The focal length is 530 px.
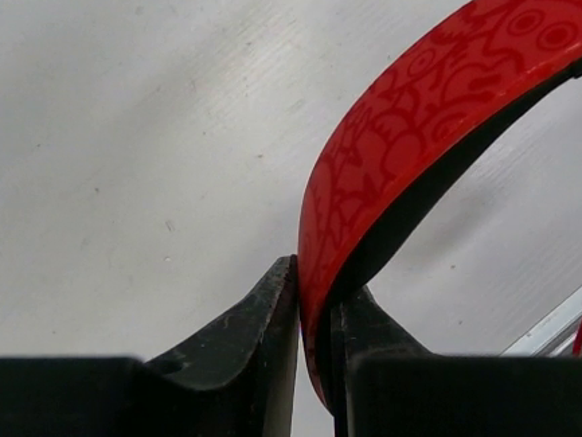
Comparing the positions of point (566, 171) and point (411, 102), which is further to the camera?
point (566, 171)

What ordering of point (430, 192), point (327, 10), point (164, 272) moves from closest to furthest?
point (430, 192) → point (327, 10) → point (164, 272)

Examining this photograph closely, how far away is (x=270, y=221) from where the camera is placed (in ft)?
1.044

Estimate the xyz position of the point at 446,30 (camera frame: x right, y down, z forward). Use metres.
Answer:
(0.030, -0.036, 0.099)

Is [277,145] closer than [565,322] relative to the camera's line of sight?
Yes

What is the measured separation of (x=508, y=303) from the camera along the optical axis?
0.333 meters

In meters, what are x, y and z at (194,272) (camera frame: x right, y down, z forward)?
(-0.057, 0.032, 0.321)

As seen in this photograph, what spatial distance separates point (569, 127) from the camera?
31.7 cm

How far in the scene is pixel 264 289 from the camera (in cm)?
11.2

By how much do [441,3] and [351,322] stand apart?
0.266 m

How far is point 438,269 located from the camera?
1.075ft

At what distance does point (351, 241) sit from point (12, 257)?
277 millimetres

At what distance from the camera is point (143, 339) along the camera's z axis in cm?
32.6

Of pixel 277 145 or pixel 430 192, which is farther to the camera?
pixel 277 145

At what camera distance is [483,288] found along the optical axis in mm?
331

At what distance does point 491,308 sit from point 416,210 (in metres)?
0.266

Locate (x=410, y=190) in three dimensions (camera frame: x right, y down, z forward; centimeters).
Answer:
(2.1, -0.5, 9.3)

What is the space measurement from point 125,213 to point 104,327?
71mm

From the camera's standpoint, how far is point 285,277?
11.9cm

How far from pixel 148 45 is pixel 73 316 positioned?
164mm

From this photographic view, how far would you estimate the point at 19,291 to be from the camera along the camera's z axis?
12.55 inches

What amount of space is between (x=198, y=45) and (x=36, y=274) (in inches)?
6.37

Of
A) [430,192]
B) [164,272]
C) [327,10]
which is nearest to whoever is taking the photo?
[430,192]
